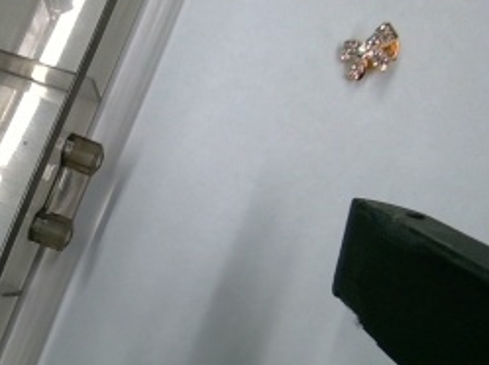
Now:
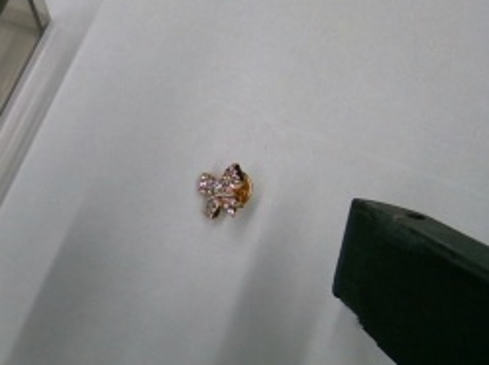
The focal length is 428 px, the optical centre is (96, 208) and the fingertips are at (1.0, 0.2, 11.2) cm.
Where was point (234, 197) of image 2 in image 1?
[385, 53]
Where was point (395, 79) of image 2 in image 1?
out of view
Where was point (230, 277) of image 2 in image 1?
[374, 132]
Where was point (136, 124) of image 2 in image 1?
[273, 4]
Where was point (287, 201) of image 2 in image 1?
[424, 60]
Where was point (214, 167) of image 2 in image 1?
[355, 35]
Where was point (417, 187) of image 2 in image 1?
out of view
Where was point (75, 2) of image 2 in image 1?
out of view
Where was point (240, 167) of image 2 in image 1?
[391, 25]
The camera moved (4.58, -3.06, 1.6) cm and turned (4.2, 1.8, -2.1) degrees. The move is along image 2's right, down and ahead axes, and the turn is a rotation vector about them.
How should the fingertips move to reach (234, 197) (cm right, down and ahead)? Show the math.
Same point in image 1: (385, 53)
Lens distortion: small
With the camera's turn undone = (385, 53) rotated by (-4.2, -1.8, 2.1) degrees = (364, 100)
Shift in x = 364 - 234 = 130 px
Pixels from centre = 364 - 96 = 268 px
Depth = (focal length * move right - pixels from centre * move ahead) / shift = (428 * 4.58 - 268 * 1.6) / 130 = (1960.24 - 428.8) / 130 = 1531.44 / 130 = 11.8 cm
Right of the camera = (x - centre x) * depth / focal length = (234 - 96) * 11.8 / 428 = 3.8 cm
Down from the camera = (y - centre y) * depth / focal length = (197 - 208) * 11.8 / 428 = -0.3 cm
Offset = (right, down, depth) - fingertips = (3.8, -0.3, 11.8) - (1.0, 0.2, 11.2) = (2.8, -0.5, 0.6) cm
Would closing now pinch that exact spot? maybe
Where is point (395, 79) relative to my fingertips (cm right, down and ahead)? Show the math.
Same point in image 1: out of view, so can't triangulate
Estimated depth ≈ 12.8 cm
Right of the camera ≈ 9.1 cm
Down from the camera ≈ -3.9 cm
Offset = (right, down, depth) - fingertips = (9.1, -3.9, 12.8) - (1.0, 0.2, 11.2) = (8.1, -4.1, 1.6) cm
Would closing now pinch that exact spot? no
